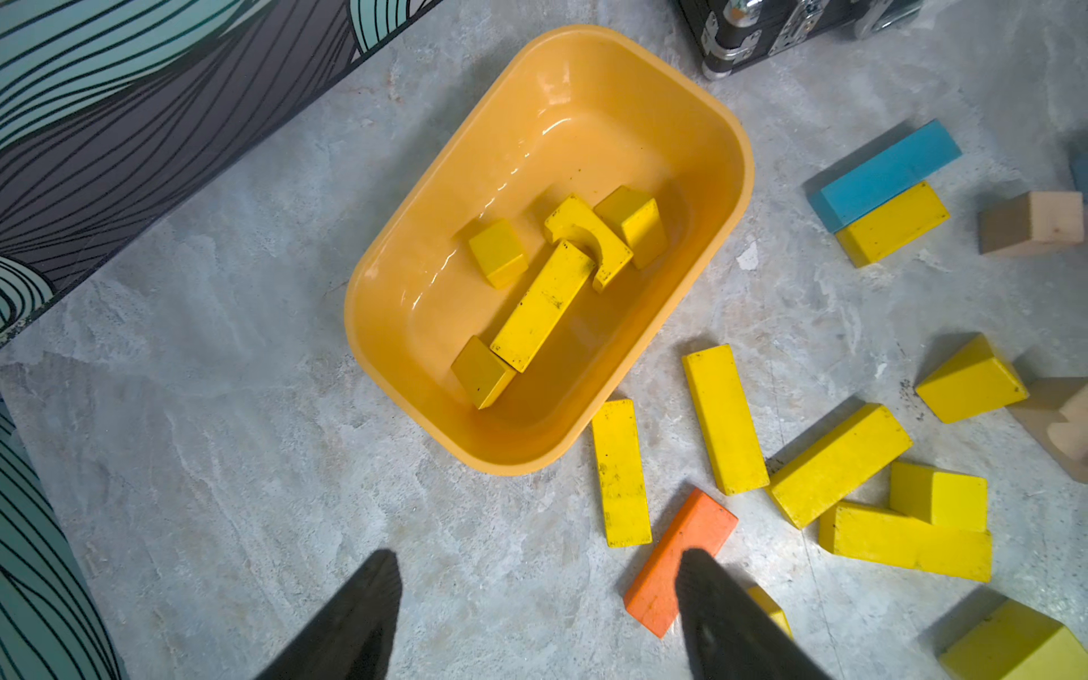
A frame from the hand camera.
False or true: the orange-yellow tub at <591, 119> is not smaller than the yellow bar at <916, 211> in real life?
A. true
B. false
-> A
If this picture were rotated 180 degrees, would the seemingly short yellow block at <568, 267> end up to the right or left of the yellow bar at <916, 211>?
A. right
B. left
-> A
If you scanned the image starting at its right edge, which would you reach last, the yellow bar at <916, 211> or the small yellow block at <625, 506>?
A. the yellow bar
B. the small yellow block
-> B
